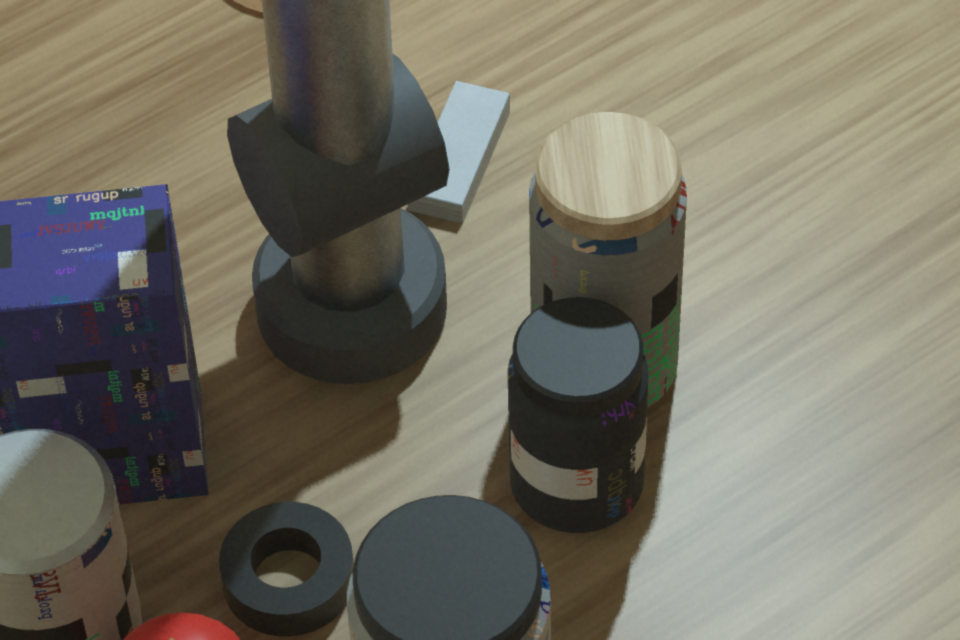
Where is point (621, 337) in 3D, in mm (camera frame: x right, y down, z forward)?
(62, 8, 1306)

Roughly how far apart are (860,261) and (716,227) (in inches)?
2.88

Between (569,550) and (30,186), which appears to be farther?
(30,186)

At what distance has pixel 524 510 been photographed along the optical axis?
54.02 inches

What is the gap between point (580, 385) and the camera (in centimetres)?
129.1

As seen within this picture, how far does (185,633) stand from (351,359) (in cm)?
18.7

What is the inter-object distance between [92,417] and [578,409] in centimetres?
21.8

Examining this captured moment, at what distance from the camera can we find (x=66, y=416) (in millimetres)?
1327

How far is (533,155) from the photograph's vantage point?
4.957 ft

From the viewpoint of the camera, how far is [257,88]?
1.542 metres

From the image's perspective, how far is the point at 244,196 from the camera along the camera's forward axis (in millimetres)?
1499

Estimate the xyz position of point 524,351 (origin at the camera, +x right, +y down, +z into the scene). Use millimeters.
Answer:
(19, 14, 1303)

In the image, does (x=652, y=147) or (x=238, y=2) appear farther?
(x=238, y=2)

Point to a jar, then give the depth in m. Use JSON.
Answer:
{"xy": [577, 415], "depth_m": 1.296}

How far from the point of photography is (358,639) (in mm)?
1210

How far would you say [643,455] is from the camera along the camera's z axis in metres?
1.355

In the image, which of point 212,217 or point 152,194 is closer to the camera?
point 152,194

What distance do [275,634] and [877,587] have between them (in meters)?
0.273
